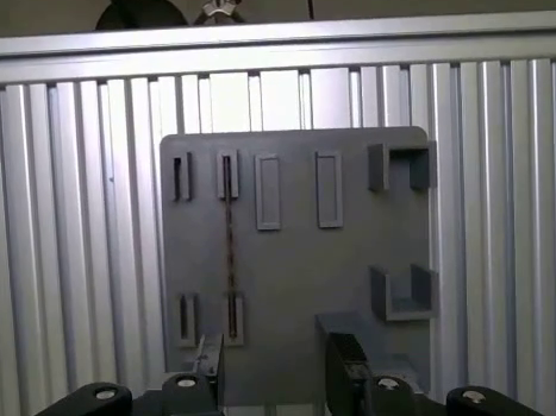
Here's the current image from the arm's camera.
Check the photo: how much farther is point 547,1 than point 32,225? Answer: 82.9 centimetres farther.
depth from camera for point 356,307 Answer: I'd say 37.4 centimetres.
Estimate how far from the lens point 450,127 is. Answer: Estimated at 37.9 centimetres.
